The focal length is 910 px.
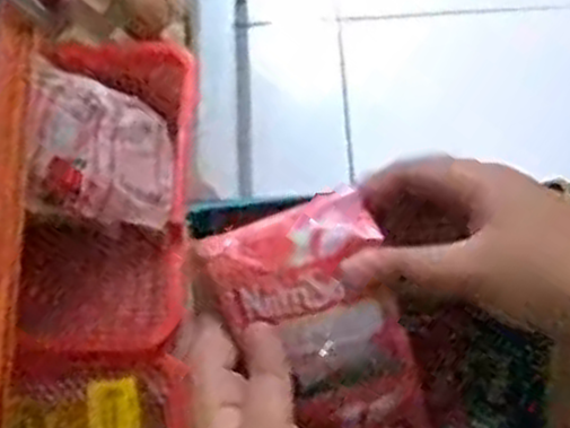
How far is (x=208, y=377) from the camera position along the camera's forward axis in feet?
1.287

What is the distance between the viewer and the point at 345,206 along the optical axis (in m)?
0.403

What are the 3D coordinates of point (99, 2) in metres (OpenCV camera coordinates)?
(-0.177, -0.203, 0.950)

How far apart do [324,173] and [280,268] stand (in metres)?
0.976

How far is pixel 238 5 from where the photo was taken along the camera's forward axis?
1.122m

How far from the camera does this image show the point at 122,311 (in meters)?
0.847

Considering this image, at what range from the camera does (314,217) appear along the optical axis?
1.328ft

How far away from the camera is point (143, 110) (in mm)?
898

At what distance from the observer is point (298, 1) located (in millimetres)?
1356

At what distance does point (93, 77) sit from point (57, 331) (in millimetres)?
236

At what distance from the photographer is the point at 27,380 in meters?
0.792

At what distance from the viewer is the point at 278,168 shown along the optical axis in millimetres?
1356

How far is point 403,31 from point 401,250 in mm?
780

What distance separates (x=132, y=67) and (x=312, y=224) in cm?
52.6

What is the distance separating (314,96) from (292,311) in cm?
100.4

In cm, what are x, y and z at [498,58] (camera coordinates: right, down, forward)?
(26.1, -18.8, 110.3)

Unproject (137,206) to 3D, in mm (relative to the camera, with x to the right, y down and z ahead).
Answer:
(-132, -5, 860)
